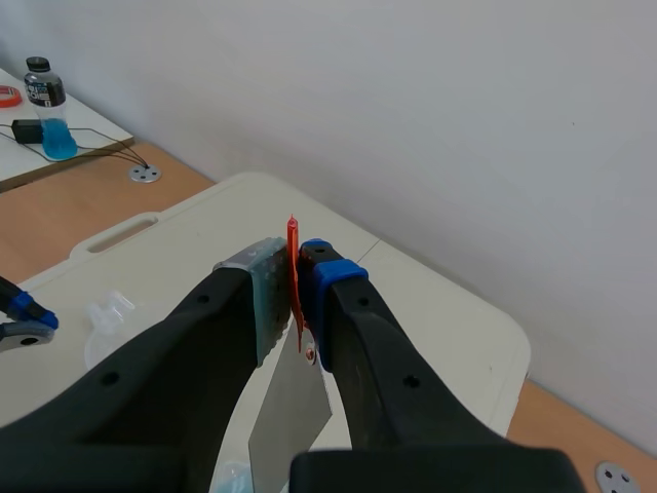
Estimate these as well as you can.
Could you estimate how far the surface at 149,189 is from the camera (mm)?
955 millimeters

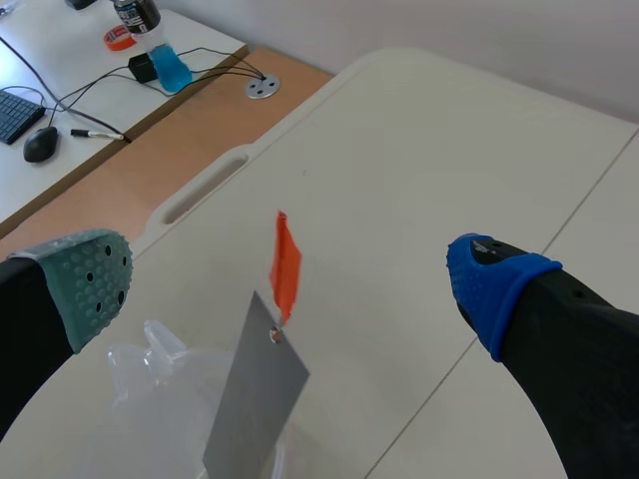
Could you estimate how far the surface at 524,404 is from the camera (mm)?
229 millimeters

